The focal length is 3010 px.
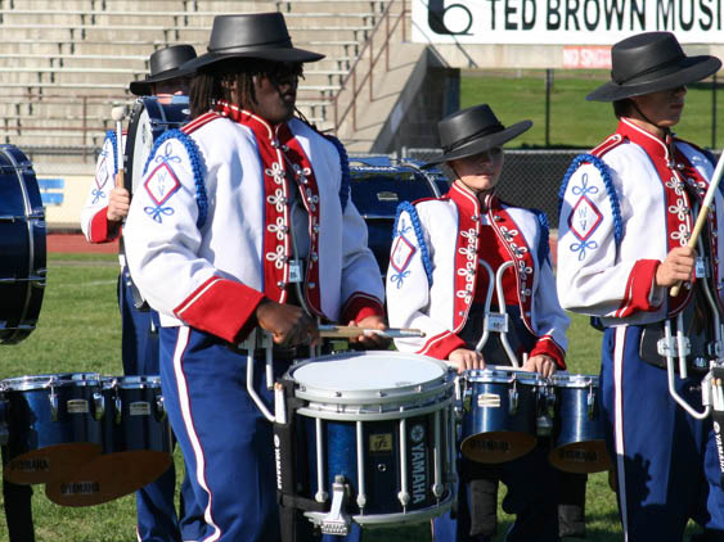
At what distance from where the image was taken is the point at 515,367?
9.70m

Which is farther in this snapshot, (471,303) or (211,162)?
(471,303)

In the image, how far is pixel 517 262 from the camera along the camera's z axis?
10.4 m

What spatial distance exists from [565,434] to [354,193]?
341cm

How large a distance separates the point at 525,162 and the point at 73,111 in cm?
729

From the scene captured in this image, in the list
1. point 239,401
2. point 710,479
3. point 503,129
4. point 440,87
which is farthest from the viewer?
point 440,87

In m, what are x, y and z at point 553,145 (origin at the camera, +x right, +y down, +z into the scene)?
(4.11, -2.69, 64.80)

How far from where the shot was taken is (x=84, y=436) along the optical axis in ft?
30.4

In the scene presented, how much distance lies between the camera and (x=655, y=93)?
8976mm

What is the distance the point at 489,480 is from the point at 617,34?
34629mm

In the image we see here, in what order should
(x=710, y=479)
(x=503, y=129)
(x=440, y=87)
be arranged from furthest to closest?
1. (x=440, y=87)
2. (x=503, y=129)
3. (x=710, y=479)

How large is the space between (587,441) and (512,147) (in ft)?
162

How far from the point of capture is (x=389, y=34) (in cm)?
4571

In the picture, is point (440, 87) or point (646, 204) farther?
point (440, 87)

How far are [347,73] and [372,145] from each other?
158 inches

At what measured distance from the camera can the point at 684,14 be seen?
44093 mm

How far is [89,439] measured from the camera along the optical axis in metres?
9.30

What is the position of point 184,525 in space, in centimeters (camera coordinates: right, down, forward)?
(-69, 99, 1163)

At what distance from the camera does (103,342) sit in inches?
914

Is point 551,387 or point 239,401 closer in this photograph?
point 239,401

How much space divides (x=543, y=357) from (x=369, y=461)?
2931 millimetres

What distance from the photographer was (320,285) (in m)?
7.97

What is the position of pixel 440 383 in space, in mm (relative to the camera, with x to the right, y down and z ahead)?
(195, 280, 7499)
